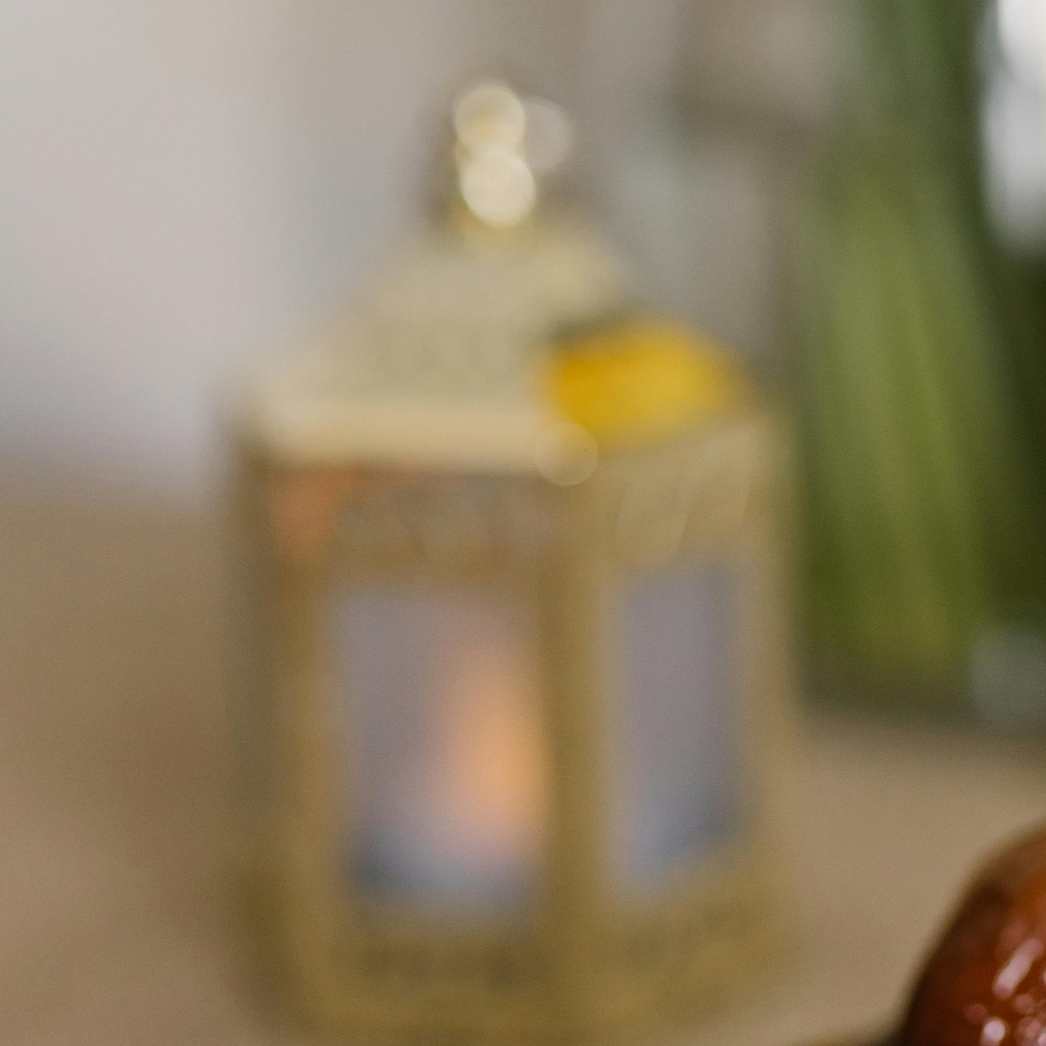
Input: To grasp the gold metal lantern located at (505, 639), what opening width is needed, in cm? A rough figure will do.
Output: 7
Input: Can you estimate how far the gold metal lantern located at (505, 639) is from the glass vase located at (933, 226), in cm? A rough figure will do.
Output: 16
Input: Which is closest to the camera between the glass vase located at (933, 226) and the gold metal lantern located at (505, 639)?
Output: gold metal lantern
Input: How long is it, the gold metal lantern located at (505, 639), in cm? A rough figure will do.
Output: 13
